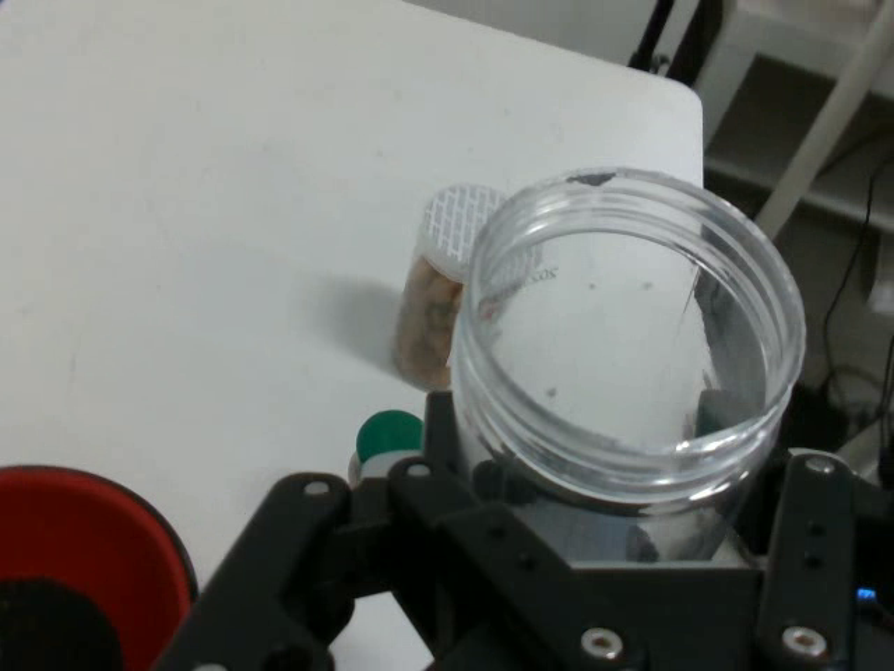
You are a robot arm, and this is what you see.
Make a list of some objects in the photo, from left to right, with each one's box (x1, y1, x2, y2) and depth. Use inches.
1. red bowl: [0, 467, 197, 671]; 15.6 in
2. clear jar with brown contents: [394, 185, 504, 390]; 18.4 in
3. white shelf: [705, 59, 894, 231]; 56.4 in

